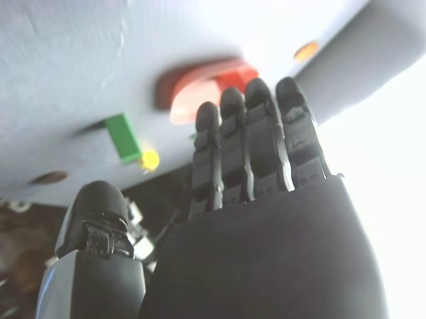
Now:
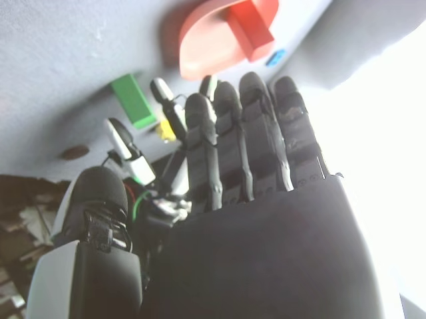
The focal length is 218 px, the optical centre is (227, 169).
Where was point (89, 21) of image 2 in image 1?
[97, 74]
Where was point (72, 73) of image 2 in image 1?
[71, 111]
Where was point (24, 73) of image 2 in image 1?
[27, 108]
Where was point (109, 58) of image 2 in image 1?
[108, 101]
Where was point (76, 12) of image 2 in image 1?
[89, 67]
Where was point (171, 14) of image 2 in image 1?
[169, 74]
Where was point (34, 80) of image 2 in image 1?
[34, 114]
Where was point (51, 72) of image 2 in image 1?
[52, 109]
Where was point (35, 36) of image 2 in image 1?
[47, 82]
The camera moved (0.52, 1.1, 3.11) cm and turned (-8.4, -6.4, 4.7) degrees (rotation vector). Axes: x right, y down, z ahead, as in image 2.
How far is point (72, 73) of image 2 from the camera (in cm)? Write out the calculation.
Same point in image 1: (71, 111)
Lens distortion: small
Corrected for the turn = (71, 111) rotated by (8.4, 6.4, -4.7) degrees = (94, 93)
Disparity in x = 94 - 72 = 22 px
Pixels from centre = 94 - 227 = -133 px
Depth = (focal length · move right - pixels from centre · move ahead) / disparity = (218 · 0.52 - (-133) · 3.11) / 22 = (113.36 - (-413.63)) / 22 = 526.99 / 22 = 24.0 cm
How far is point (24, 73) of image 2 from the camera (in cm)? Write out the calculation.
Same point in image 1: (27, 108)
Lens distortion: too large to triangulate
Depth ≈ 20.1 cm
